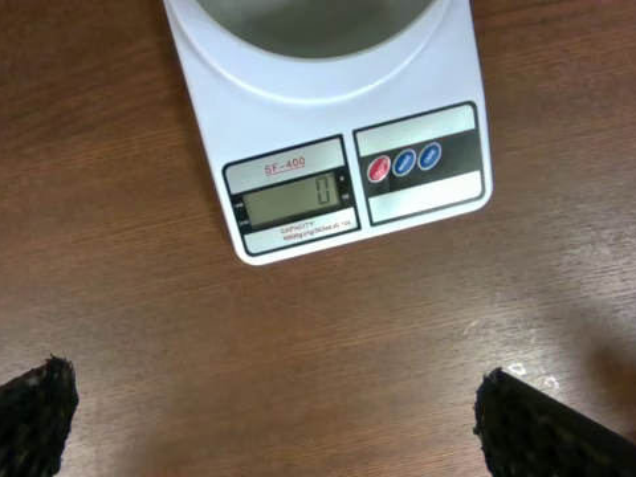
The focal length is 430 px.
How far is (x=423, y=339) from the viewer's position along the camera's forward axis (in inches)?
11.27

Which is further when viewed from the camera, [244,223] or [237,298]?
[237,298]

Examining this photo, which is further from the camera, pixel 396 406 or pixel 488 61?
pixel 396 406

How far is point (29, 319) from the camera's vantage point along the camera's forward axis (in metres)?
0.259

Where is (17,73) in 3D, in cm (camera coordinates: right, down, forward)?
(-17.3, -9.5, 23.3)

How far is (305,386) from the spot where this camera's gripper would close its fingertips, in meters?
0.200

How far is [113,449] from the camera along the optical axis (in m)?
0.281

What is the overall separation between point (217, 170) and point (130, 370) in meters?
0.146

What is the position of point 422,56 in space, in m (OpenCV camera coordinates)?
(0.054, -0.096, 0.230)

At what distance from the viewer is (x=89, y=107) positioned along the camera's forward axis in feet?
0.788

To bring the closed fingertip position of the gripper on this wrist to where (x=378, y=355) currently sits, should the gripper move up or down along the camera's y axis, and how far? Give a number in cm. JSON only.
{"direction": "down", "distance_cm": 4.3}

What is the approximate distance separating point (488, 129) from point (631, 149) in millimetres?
90

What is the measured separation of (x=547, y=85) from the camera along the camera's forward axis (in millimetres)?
263

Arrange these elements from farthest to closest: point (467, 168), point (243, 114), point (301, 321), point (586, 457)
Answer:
point (301, 321), point (467, 168), point (243, 114), point (586, 457)

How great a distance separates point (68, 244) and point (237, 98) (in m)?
0.139

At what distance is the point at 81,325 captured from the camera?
263 mm

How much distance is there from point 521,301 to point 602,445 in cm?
23.7

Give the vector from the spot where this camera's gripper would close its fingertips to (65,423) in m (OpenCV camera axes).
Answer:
(-0.046, 0.006, -0.007)

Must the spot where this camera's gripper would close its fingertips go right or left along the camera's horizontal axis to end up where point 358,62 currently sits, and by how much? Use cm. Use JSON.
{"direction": "right", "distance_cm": 2.8}

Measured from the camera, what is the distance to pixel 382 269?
0.901 ft

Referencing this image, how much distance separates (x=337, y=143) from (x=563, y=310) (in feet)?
0.616

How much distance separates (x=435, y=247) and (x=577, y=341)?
11.9cm

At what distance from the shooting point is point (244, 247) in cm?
24.6

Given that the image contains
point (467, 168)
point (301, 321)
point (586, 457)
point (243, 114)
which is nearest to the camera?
point (586, 457)

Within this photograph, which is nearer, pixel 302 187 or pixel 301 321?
pixel 302 187

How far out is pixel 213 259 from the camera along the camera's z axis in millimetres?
263

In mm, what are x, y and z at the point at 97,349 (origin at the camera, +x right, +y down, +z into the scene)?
(-142, 72, 266)
